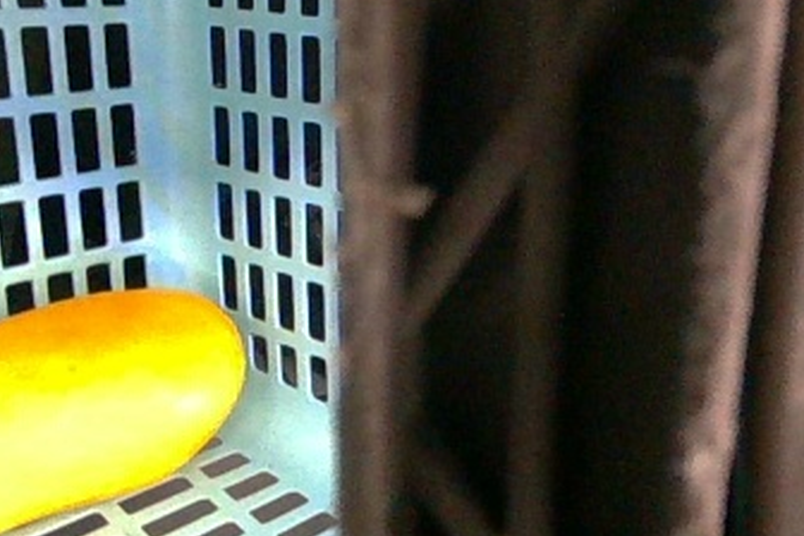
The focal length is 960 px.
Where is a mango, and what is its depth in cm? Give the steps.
Position in the image: (72, 403)
Edge pixels: (18, 317), (79, 506)
Span in pixels = sqrt((79 - 18)^2 + (506 - 317)^2) = 199 px
True span ≈ 6.3 cm
Depth = focal length * true span / span in pixels = 960 * 6.3 / 199 = 30.4 cm
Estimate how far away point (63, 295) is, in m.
0.332
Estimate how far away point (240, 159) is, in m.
0.331
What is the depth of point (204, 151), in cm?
34.3
